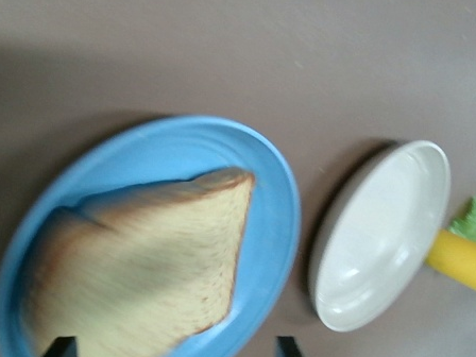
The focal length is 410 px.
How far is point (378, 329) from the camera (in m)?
0.54
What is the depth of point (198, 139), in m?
0.23
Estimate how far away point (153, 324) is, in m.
0.24
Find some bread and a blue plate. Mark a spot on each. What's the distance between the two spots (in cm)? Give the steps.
Bread: at (132, 278), depth ≈ 21.8 cm
Blue plate: at (176, 148), depth ≈ 23.0 cm
Gap in the image plane ≈ 7.4 cm
Depth gap = 23.0 − 21.8 = 1.2 cm
Distance = √(gap in the image plane² + depth gap²) = √(7.4² + 1.2²) = 7.5 cm
